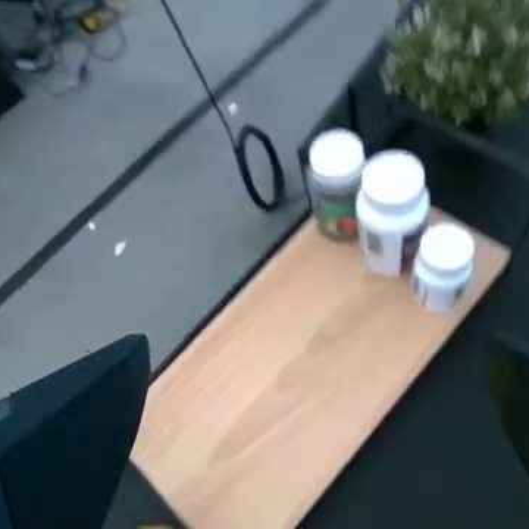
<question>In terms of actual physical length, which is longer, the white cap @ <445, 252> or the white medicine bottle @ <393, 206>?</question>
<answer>the white medicine bottle</answer>
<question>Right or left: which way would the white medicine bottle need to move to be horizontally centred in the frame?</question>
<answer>left</answer>
